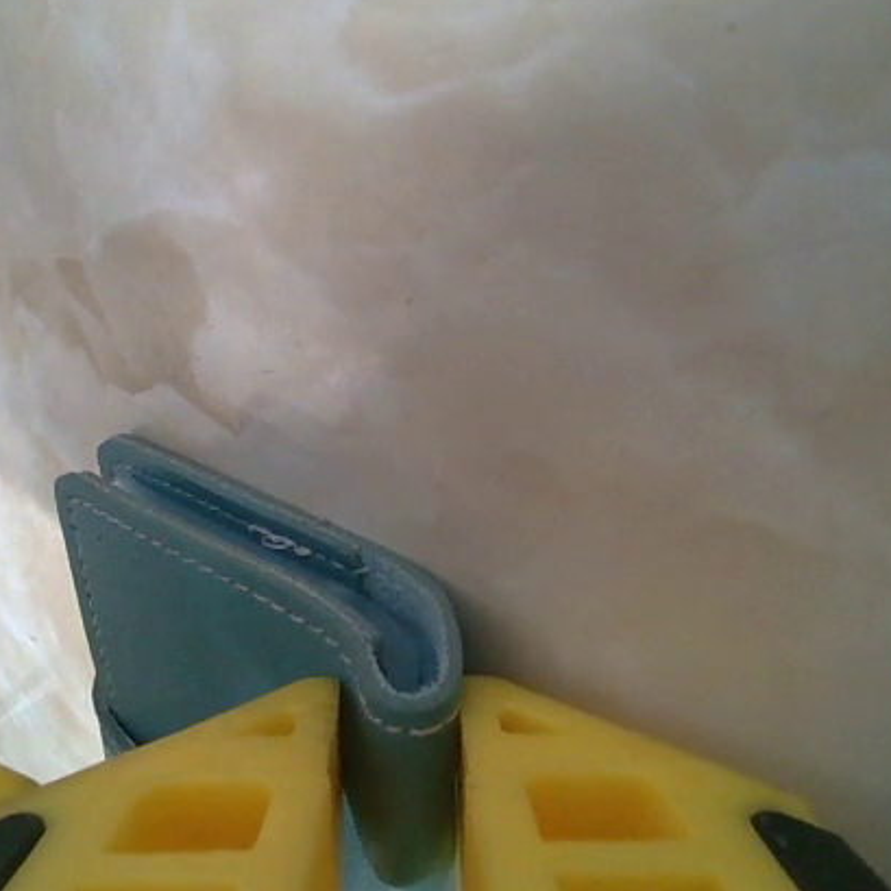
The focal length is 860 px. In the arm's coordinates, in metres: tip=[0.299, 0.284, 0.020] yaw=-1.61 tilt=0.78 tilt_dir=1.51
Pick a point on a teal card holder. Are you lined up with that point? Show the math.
Teal card holder: at (203, 608)
Going straight down, the gripper lands at: (454, 680)
Error right in the image ~ -0.027 m
Error up in the image ~ 0.005 m
Image right, in the arm's axes = (cos(yaw), sin(yaw)) = (cos(-1.61), sin(-1.61)) = (-0.039, -0.999)
Image up, in the arm's axes = (-sin(yaw), cos(yaw)) = (0.999, -0.039)
Move = error right * image right + error up * image up = -0.027 * (-0.039, -0.999) + 0.005 * (0.999, -0.039) = (0.006, 0.027) m
New position = tip + move = (0.299, 0.284) + (0.006, 0.027) = (0.305, 0.311) m
Distance to move = sqrt(0.006**2 + 0.027**2) = 0.028 m
Lined up (within 0.02 m)? 0.028 >= 0.02, so no
